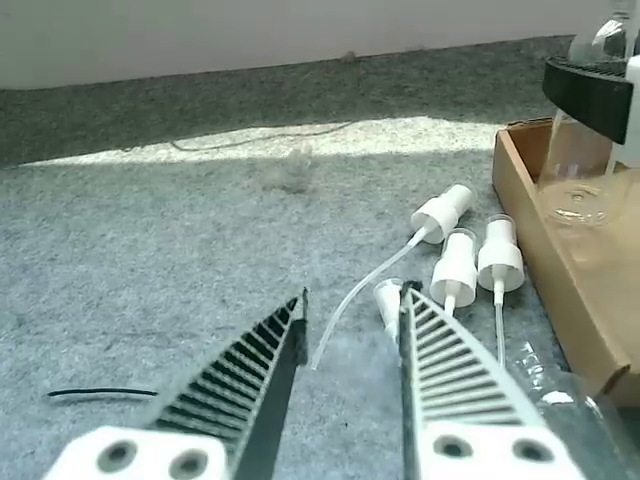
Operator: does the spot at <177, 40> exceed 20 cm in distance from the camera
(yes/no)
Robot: Yes.
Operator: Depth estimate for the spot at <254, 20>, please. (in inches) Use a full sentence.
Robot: Measured from the camera, the spot at <254, 20> is 16.2 in away.
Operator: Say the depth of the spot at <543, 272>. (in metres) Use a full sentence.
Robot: From where the picture was taken, the spot at <543, 272> is about 0.219 m away.
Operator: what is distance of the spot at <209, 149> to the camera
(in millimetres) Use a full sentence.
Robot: The camera is separated from the spot at <209, 149> by 364 mm.
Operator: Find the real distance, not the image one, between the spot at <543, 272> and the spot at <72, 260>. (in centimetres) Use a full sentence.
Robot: The direct distance between the spot at <543, 272> and the spot at <72, 260> works out to 28.7 cm.
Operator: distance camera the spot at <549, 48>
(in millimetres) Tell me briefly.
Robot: The depth of the spot at <549, 48> is 387 mm.
